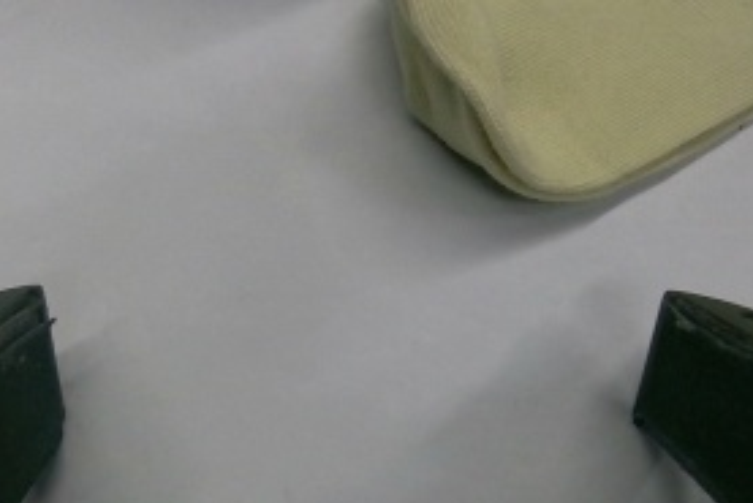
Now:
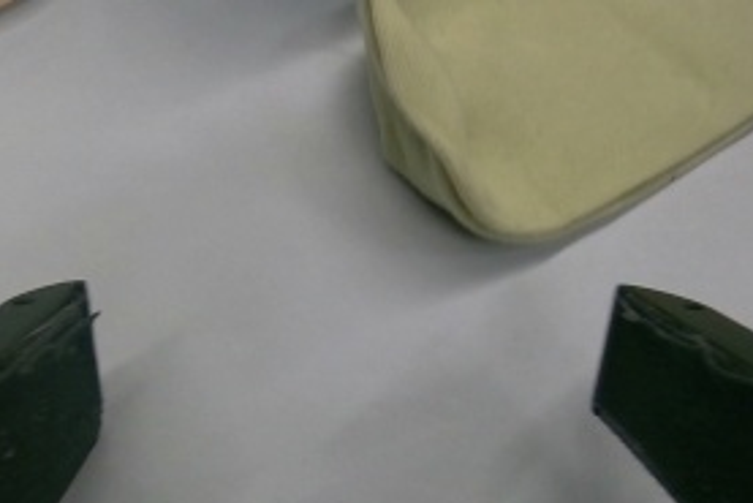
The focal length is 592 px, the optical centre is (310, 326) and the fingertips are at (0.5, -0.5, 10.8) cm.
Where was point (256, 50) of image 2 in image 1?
out of view
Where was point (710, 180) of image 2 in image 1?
out of view
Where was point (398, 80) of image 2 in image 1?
[424, 14]
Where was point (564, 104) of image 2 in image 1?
[615, 43]
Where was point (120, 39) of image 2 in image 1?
out of view
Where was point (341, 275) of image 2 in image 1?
[357, 242]
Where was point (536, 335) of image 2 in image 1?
[579, 307]
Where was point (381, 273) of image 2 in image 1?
[403, 238]
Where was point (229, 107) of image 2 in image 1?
[236, 54]
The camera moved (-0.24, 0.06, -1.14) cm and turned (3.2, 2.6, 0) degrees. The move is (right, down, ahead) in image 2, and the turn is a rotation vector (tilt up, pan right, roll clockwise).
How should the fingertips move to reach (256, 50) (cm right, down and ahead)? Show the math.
Match in image 1: out of view, so can't triangulate
Depth ≈ 14.6 cm
Right of the camera = (x − centre x) × depth ÷ focal length = (256 − 310) × 14.6 ÷ 592 = -1.3 cm
Down from the camera = (y − centre y) × depth ÷ focal length = (50 − 326) × 14.6 ÷ 592 = -6.8 cm
Offset = (right, down, depth) − fingertips = (-1.3, -6.8, 14.6) − (0.5, -0.5, 10.8) = (-1.8, -6.3, 3.8) cm
Between the fingers? no
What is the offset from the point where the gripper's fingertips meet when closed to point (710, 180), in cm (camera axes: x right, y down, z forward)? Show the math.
Match in image 1: out of view, so can't triangulate
Depth ≈ 13.7 cm
Right of the camera = (x − centre x) × depth ÷ focal length = (710 − 310) × 13.7 ÷ 592 = 9.3 cm
Down from the camera = (y − centre y) × depth ÷ focal length = (180 − 326) × 13.7 ÷ 592 = -3.4 cm
Offset = (right, down, depth) − fingertips = (9.3, -3.4, 13.7) − (0.5, -0.5, 10.8) = (8.8, -2.9, 2.9) cm
Between the fingers? no
